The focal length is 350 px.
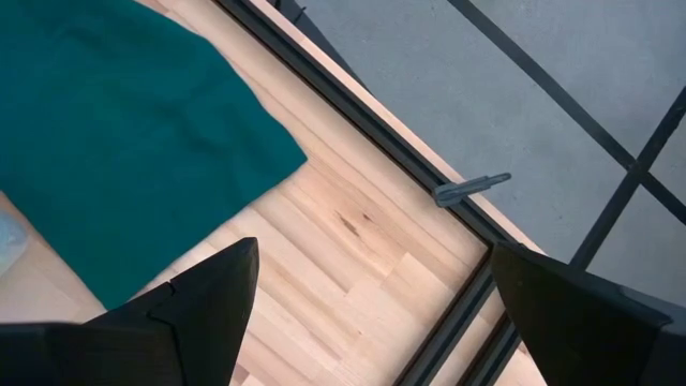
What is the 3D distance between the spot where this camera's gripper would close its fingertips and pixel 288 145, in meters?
0.256

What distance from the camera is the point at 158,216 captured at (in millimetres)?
322

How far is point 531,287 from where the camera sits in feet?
0.295

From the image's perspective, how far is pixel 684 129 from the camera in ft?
5.125

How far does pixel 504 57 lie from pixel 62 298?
160.1cm

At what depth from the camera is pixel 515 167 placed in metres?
1.372

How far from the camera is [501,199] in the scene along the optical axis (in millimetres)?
1341

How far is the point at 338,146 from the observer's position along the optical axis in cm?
36.6

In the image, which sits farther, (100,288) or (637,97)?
(637,97)

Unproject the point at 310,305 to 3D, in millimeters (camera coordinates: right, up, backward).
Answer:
(-29, -107, -340)

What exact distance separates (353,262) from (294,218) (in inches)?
2.92

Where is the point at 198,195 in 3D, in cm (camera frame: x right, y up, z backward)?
(-13.4, 0.0, -33.1)

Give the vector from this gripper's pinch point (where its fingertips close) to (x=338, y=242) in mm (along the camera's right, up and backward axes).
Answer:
(-12, -29, -244)

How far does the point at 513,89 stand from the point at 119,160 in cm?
148.6

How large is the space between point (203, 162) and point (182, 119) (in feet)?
0.150

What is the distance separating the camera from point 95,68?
1.068 feet

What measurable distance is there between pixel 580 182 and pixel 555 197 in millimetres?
142

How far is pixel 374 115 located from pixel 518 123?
126.6cm

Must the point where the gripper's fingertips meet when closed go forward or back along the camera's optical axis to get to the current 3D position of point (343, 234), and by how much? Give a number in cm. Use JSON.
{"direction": "forward", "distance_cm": 24.6}

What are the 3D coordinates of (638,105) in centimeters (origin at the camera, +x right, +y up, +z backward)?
(132.2, 39.7, -153.1)

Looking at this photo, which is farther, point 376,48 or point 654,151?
point 654,151

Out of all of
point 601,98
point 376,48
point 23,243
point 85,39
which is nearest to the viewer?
point 23,243

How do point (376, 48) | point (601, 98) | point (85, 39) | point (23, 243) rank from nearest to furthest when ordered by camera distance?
point (23, 243) → point (85, 39) → point (376, 48) → point (601, 98)

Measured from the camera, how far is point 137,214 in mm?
319

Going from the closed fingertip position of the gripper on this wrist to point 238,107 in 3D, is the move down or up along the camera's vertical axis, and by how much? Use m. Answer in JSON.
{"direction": "up", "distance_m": 0.105}

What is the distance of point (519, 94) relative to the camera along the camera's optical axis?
142.3cm

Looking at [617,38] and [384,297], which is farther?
[617,38]
